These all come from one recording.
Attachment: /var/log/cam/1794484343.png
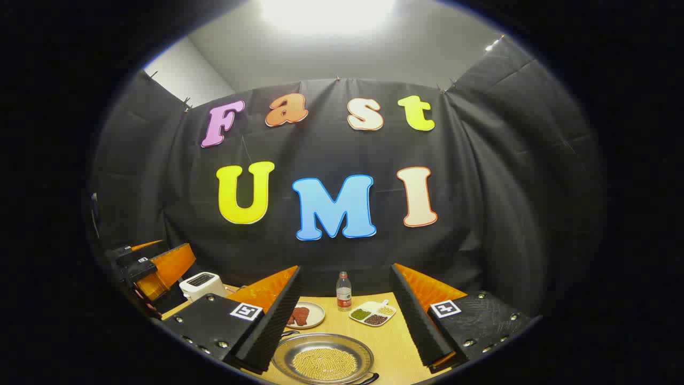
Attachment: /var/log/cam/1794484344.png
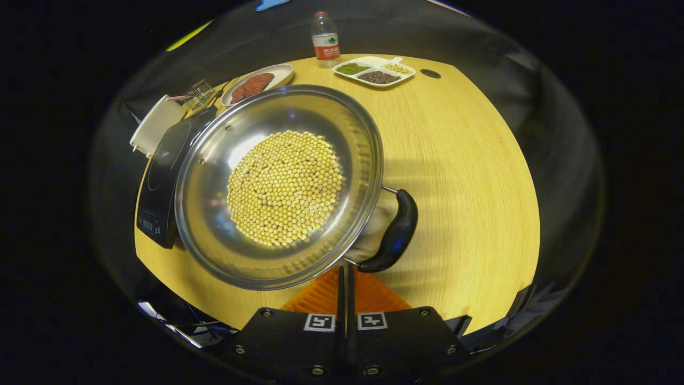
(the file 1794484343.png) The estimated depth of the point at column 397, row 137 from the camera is 77.8cm.
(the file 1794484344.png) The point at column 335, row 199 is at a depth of 18.7cm.
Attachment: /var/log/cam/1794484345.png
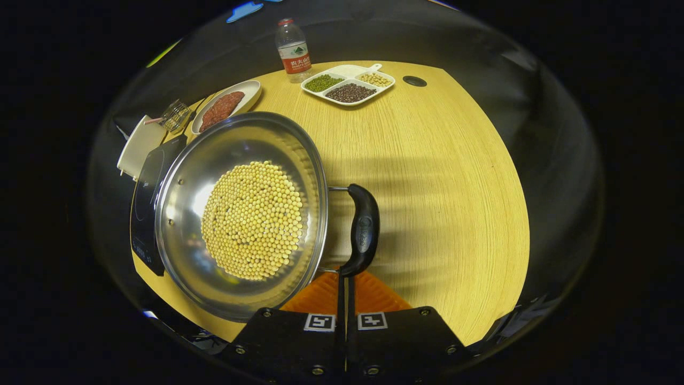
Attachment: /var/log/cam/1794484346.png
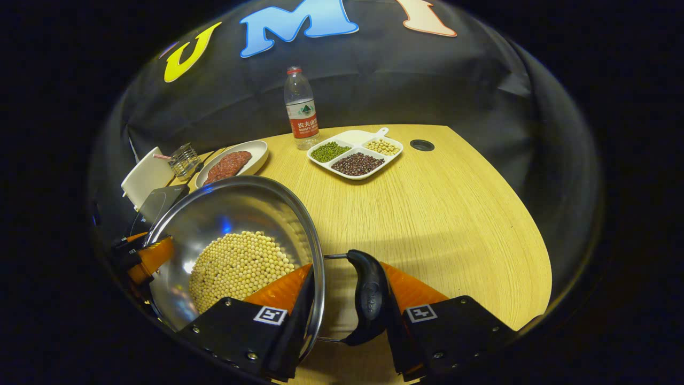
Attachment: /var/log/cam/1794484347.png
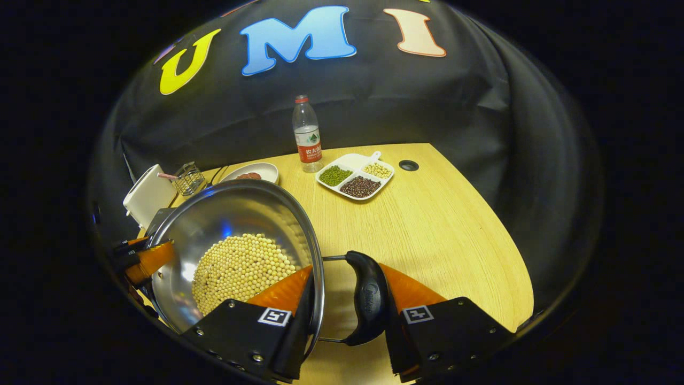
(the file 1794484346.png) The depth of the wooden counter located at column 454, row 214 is 19.0cm.
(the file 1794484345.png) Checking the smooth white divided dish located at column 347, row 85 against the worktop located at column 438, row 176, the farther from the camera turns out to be the smooth white divided dish.
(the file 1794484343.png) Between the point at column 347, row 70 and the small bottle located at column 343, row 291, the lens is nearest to the small bottle located at column 343, row 291.
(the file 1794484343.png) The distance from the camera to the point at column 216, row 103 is 77.8cm.
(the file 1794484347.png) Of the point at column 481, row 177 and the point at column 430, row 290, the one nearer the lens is the point at column 430, row 290.
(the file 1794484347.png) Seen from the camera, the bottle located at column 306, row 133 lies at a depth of 37.5cm.
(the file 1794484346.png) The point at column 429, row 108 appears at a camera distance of 38.5cm.
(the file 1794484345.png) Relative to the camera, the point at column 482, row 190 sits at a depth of 18.0cm.
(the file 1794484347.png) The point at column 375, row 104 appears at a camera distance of 43.9cm.
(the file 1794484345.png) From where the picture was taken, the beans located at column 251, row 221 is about 19.3cm away.
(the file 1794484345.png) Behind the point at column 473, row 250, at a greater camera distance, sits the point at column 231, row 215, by 4.4cm.
